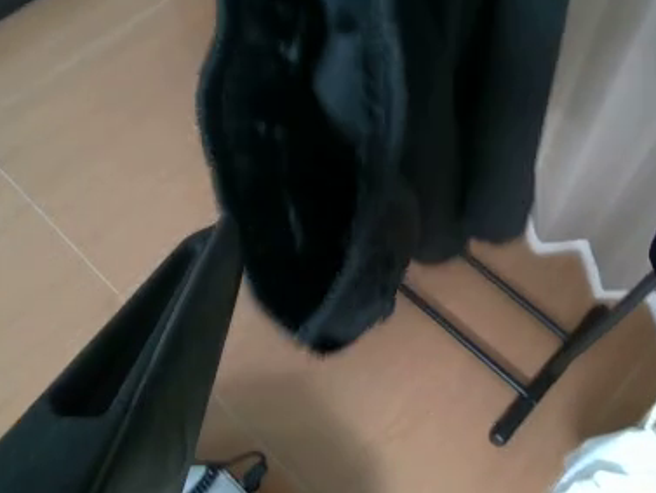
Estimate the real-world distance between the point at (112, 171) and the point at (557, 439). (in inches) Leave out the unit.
48.5
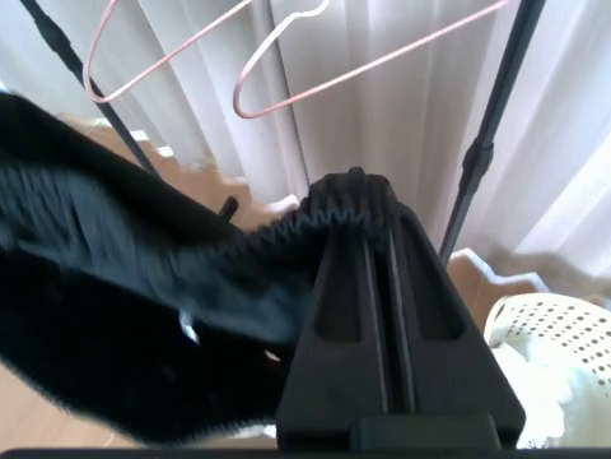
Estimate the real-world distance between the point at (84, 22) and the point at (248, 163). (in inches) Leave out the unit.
21.5
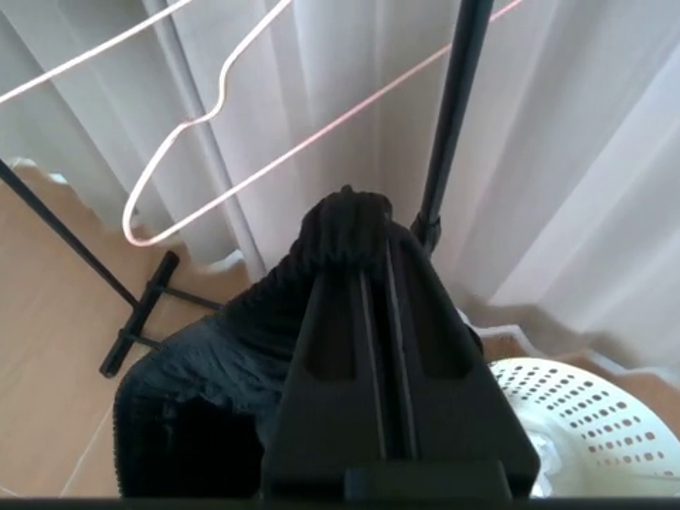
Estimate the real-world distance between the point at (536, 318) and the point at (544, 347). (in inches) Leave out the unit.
5.2
